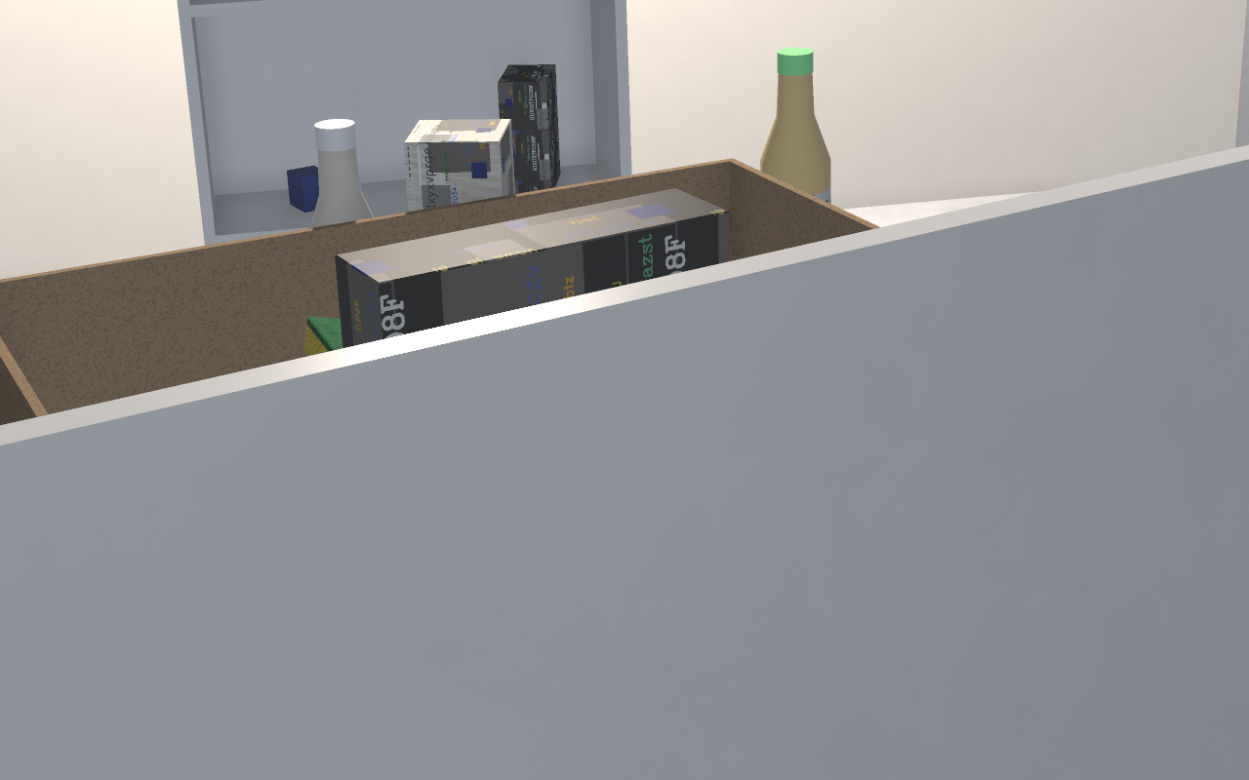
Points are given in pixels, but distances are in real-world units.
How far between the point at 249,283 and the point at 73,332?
129mm

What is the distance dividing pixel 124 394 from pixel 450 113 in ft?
4.565

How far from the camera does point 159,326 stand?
4.811 ft

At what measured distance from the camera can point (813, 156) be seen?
1.721 m

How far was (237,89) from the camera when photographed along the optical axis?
2738 millimetres

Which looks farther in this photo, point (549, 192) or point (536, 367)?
point (549, 192)

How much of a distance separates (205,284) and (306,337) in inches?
5.79

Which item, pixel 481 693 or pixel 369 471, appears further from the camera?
pixel 481 693

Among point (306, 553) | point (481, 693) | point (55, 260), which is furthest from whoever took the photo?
point (55, 260)

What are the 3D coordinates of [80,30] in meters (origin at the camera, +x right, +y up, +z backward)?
(-1.113, 0.735, -4.216)

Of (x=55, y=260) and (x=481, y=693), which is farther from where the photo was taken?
(x=55, y=260)

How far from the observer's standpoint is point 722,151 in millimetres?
4574

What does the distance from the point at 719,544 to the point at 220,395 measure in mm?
268

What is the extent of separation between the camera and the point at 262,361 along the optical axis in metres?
1.510

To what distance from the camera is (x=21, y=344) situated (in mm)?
1427

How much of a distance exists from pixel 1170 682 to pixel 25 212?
3561mm

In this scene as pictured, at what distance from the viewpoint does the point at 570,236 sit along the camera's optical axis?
1.015 metres

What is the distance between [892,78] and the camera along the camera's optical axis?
4.588 meters

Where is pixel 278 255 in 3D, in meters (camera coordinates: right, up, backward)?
(-0.250, 0.097, -1.489)

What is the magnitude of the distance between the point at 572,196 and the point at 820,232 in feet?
0.642

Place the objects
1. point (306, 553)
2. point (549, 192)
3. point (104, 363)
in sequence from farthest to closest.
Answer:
point (549, 192)
point (104, 363)
point (306, 553)

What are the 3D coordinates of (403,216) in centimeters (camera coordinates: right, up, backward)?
(-16.3, 12.8, -152.3)

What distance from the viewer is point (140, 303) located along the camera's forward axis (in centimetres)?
145.5
